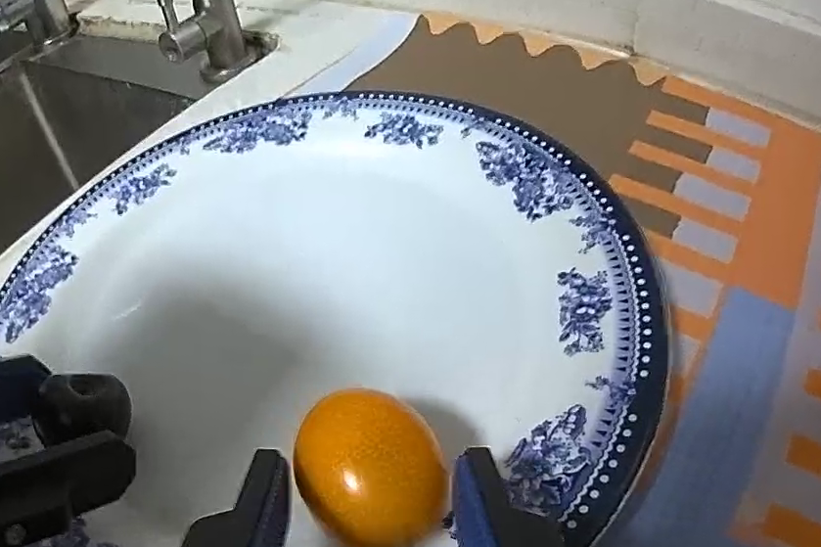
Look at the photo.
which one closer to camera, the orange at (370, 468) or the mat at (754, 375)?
The orange is nearer.
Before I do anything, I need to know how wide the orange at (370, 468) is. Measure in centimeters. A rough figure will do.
3 cm wide.
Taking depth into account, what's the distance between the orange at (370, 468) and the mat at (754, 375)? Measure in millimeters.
Around 112 mm, point to point.
